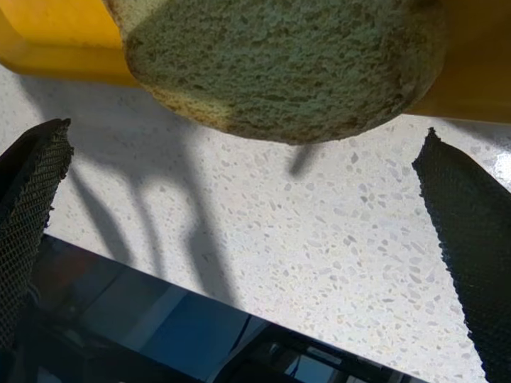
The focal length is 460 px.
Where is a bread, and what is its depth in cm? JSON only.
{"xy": [275, 8], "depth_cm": 10.4}
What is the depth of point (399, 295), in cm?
18.9
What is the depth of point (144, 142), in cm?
23.0
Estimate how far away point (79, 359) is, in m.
0.47
